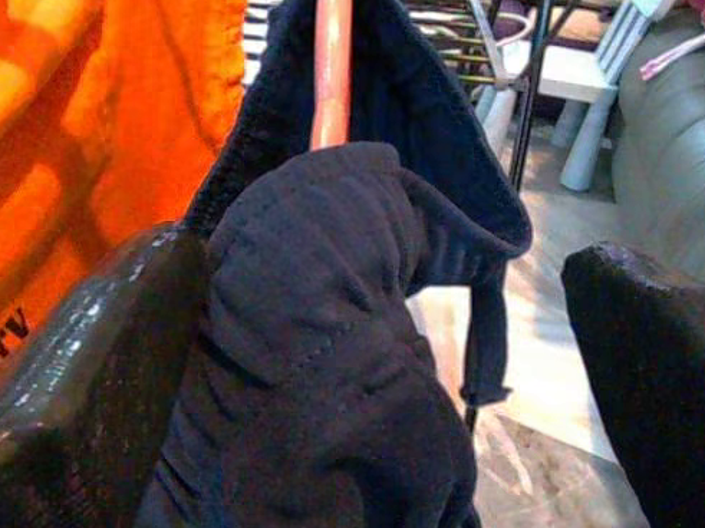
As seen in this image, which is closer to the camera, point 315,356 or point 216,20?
point 315,356

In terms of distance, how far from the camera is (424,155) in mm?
204

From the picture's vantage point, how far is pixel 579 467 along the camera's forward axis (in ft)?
2.847

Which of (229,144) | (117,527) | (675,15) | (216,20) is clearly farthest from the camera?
(675,15)

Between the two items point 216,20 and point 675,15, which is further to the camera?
point 675,15

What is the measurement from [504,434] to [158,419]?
894mm

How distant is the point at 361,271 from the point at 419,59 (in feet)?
0.358

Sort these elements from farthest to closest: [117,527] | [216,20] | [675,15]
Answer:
[675,15], [216,20], [117,527]

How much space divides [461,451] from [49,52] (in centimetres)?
19.3

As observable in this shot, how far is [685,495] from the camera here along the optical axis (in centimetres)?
7.0

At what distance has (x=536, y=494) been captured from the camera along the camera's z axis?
83.2 centimetres

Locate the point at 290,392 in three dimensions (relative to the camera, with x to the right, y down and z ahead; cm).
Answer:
(-1.0, 2.0, 9.2)

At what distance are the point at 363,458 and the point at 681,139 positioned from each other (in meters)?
1.050

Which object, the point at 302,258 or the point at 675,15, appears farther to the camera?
the point at 675,15

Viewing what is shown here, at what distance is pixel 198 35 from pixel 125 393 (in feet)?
0.829

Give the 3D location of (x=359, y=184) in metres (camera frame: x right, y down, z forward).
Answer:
(0.001, -0.015, 0.111)

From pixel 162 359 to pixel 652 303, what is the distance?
6.5cm

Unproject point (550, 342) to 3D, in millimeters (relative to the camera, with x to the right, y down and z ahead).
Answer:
(352, 139, 1045)

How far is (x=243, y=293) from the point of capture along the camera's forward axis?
0.096m

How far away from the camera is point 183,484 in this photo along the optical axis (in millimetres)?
97

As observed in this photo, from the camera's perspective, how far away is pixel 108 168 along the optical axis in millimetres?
258

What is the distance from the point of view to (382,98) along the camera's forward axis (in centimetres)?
19.7

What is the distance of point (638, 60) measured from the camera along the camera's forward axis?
1221mm
